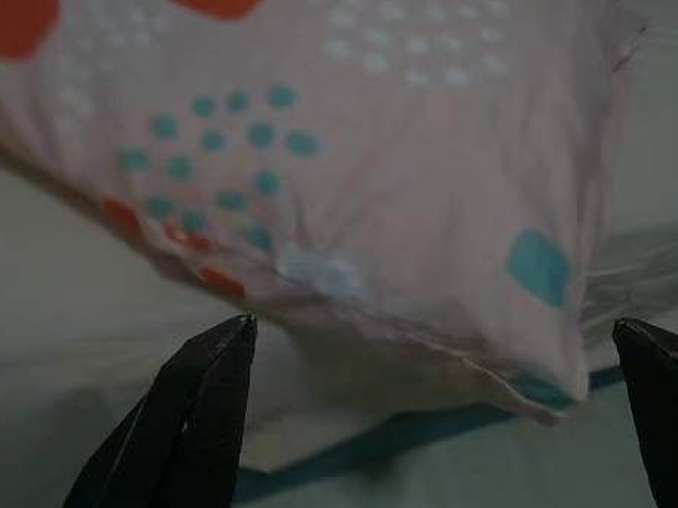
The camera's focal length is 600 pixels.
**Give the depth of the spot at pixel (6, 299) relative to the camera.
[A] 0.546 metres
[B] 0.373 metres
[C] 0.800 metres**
B

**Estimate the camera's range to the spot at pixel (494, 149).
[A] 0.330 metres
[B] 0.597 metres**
A

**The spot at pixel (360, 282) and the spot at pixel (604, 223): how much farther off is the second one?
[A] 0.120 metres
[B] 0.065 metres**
A

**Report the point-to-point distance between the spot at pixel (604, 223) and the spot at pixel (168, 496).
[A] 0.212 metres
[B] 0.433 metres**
B

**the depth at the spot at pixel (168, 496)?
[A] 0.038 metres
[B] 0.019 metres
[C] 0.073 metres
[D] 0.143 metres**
C

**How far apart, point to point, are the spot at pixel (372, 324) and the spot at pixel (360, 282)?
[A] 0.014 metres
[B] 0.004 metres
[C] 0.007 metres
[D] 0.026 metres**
D

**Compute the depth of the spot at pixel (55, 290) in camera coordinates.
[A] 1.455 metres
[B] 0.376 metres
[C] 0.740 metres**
B

